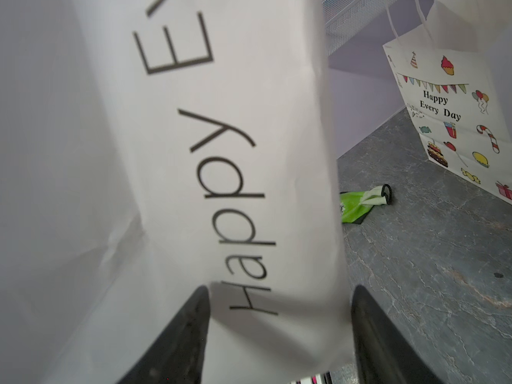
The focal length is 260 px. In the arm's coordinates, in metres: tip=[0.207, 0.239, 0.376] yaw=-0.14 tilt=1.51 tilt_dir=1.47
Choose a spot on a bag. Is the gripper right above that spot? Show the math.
Bag: pixel (499, 72)
Going straight down, the gripper lands at: (279, 303)
Error right in the image ≈ 0.211 m
Error up in the image ≈ 0.242 m
Image right, in the arm's axes = (cos(yaw), sin(yaw)) = (cos(-0.14), sin(-0.14)) = (0.990, -0.140)
Image up, in the arm's axes = (-sin(yaw), cos(yaw)) = (0.140, 0.990)
Move = error right · image right + error up · image up = 0.211 · (0.990, -0.140) + 0.242 · (0.140, 0.990) = (0.243, 0.210) m
Target = tip + move = (0.207, 0.239) + (0.243, 0.210) = (0.450, 0.449) m
Length of the move = √(0.243² + 0.210²) = 0.321 m
Lined up (within 0.02 m)? 0.321 ≥ 0.02, so no
